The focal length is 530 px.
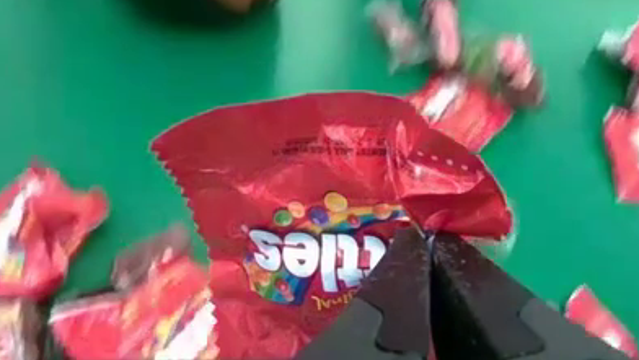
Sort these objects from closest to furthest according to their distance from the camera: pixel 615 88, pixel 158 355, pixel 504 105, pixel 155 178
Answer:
pixel 158 355 < pixel 155 178 < pixel 504 105 < pixel 615 88

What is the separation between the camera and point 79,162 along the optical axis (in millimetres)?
330

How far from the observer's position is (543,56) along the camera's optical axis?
1.564 ft

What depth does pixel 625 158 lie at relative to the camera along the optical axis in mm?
410

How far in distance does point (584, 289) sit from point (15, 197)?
0.34 m

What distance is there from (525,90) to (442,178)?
1.081ft

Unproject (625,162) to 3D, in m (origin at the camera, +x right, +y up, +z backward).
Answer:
(0.250, 0.015, -0.409)

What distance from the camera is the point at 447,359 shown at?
0.279ft

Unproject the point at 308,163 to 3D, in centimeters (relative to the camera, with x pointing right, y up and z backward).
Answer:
(-0.2, 0.4, -12.0)

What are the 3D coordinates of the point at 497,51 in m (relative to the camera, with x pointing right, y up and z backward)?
(0.150, 0.108, -0.430)

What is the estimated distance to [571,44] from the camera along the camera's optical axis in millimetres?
496

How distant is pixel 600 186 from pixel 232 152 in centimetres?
36.5

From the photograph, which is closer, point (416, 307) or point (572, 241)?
point (416, 307)

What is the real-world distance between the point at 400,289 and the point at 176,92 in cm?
32.4

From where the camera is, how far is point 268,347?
12.4cm

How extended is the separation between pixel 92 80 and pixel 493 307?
1.153 ft

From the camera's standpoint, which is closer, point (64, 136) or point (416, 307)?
point (416, 307)

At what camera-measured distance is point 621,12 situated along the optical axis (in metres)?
0.55

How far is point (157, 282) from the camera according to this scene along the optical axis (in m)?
0.26

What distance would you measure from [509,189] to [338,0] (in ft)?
0.73

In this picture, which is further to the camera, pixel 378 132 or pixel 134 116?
pixel 134 116

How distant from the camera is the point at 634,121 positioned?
1.410ft

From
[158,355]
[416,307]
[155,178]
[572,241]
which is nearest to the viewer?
[416,307]
